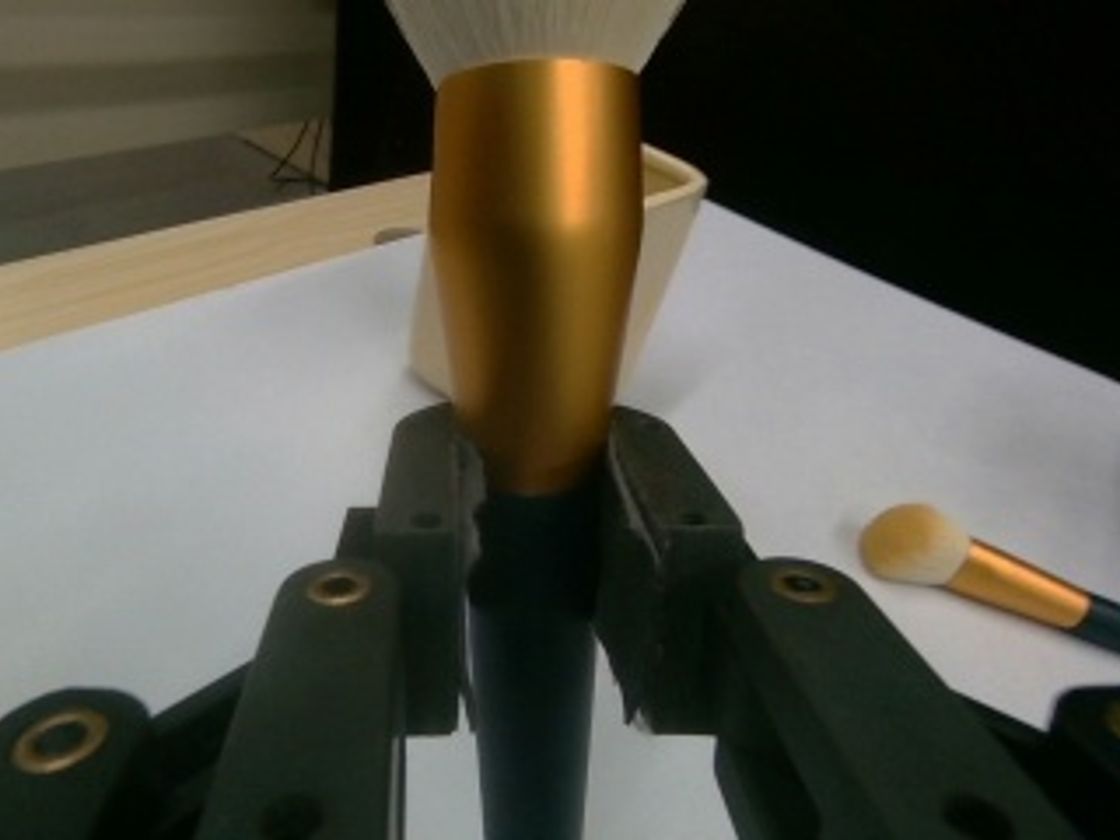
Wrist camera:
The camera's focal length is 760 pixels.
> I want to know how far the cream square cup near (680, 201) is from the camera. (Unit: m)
0.270 m from the camera.
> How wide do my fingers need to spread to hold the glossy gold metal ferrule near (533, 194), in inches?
0.8 in or so.
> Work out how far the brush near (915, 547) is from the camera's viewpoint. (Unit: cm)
The depth is 28.6 cm.
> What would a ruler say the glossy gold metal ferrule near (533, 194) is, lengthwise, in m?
0.042 m, roughly.
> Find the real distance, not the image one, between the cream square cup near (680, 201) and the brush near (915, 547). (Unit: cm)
Straight line: 15.8 cm.
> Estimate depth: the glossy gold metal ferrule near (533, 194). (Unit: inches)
Looks like 2.8 in.
